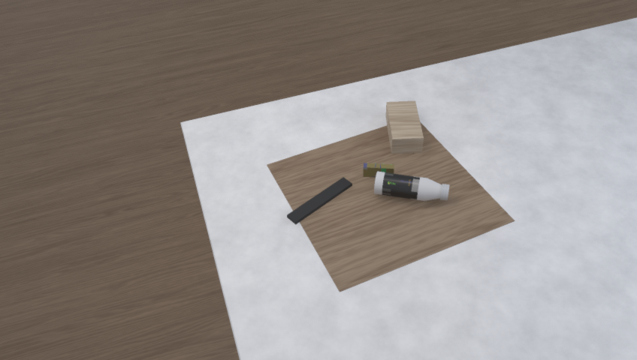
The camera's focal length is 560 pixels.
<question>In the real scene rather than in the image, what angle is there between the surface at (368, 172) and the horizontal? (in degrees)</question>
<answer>90 degrees</answer>
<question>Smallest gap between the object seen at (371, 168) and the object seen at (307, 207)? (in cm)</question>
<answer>3.3 centimetres</answer>
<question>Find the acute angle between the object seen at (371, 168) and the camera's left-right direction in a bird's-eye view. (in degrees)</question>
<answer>7 degrees</answer>
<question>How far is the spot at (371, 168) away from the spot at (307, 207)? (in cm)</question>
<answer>15.1 centimetres</answer>
